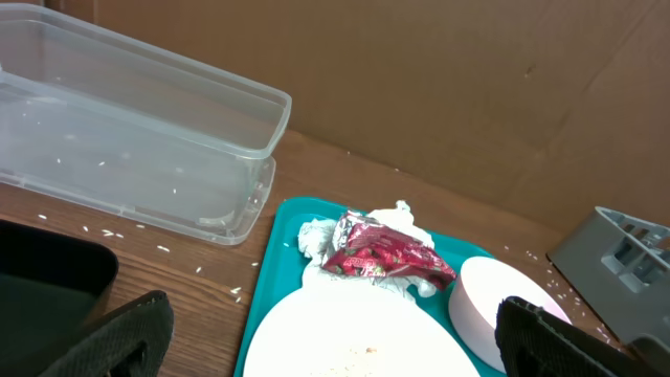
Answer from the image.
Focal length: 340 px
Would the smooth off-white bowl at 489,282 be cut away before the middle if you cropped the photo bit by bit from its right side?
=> yes
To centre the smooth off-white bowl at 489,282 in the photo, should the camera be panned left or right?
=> right
